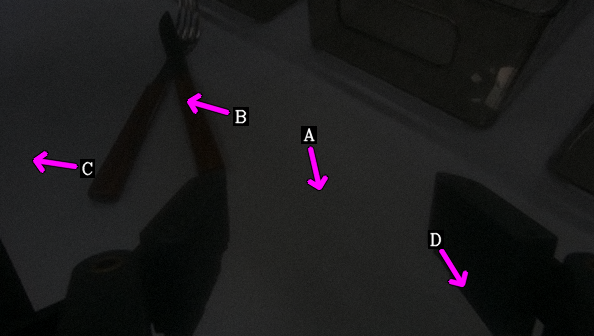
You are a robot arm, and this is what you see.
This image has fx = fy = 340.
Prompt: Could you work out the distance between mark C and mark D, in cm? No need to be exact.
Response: 27

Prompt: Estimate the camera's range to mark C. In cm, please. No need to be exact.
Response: 23

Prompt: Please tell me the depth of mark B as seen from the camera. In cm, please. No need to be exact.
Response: 24

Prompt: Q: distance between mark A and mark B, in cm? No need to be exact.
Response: 11

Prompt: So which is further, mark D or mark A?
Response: mark A

